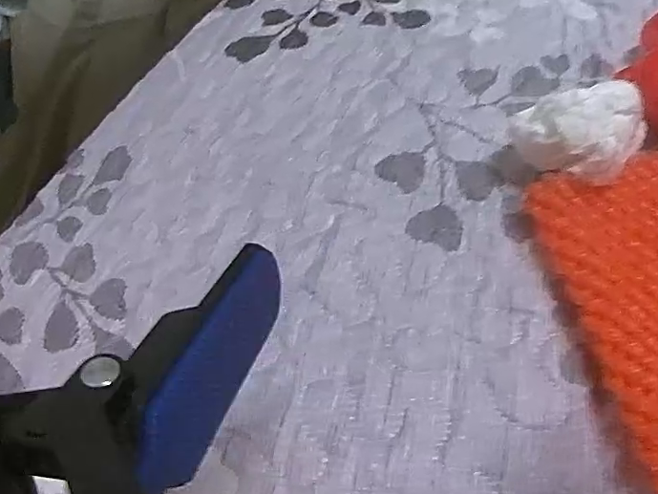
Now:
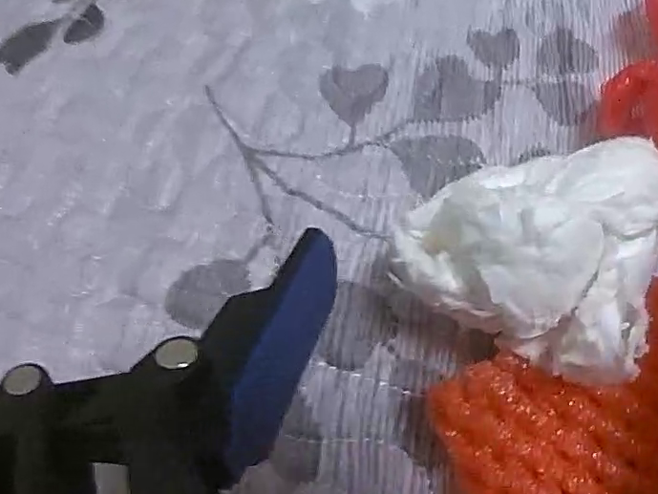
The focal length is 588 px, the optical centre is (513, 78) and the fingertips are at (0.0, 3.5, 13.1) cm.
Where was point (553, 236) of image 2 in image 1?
[586, 103]
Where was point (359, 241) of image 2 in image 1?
[484, 146]
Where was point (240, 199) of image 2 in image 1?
[416, 126]
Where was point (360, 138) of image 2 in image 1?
[482, 101]
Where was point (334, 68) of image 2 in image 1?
[465, 69]
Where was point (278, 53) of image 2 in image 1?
[429, 61]
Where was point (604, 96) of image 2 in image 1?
[615, 78]
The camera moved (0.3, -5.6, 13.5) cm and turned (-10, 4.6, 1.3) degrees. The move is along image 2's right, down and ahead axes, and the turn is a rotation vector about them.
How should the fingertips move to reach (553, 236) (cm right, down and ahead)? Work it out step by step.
Match in image 1: (586, 103)
Lens distortion: small
With the camera's turn undone = (586, 103) rotated by (10, -4.6, -1.3) degrees = (538, -1)
Shift in y = -1 - 236 = -237 px
Pixels from centre = -1 - 78 = -79 px
Depth = (focal length · move down - pixels from centre · move ahead) / shift = (588 · (-5.6) - (-79) · 13.5) / (-237) = (-3292.8 - (-1066.5)) / (-237) = -2226.3 / (-237) = 9.4 cm
Right of the camera = (x - centre x) · depth / focal length = (553 - 513) · 9.4 / 588 = 0.6 cm
Down from the camera = (y - centre y) · depth / focal length = (236 - 78) · 9.4 / 588 = 2.5 cm
Offset = (right, down, depth) - fingertips = (0.6, 2.5, 9.4) - (0.0, 3.5, 13.1) = (0.6, -1.0, -3.7) cm
Between the fingers? no
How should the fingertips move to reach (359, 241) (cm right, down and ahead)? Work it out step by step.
Match in image 1: (484, 146)
Lens distortion: small
With the camera's turn undone = (484, 146) rotated by (10, -4.6, -1.3) degrees = (437, 44)
Shift in y = 44 - 241 = -197 px
Pixels from centre = 44 - 78 = -34 px
Depth = (focal length · move down - pixels from centre · move ahead) / shift = (588 · (-5.6) - (-34) · 13.5) / (-197) = (-3292.8 - (-459)) / (-197) = -2833.8 / (-197) = 14.4 cm
Right of the camera ≈ -4.0 cm
Down from the camera ≈ 4.2 cm
Offset = (right, down, depth) - fingertips = (-4.0, 4.2, 14.4) - (0.0, 3.5, 13.1) = (-4.0, 0.7, 1.3) cm
Between the fingers? maybe
